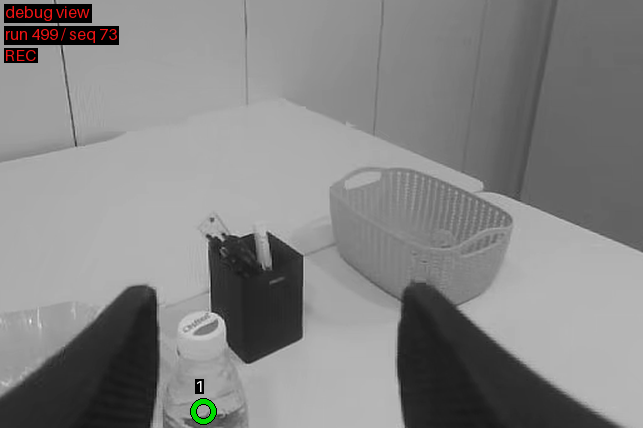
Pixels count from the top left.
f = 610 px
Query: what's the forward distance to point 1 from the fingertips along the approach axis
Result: 0.224 m
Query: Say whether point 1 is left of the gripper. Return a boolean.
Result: true
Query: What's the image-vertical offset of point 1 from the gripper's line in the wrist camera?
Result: 0.228 m down
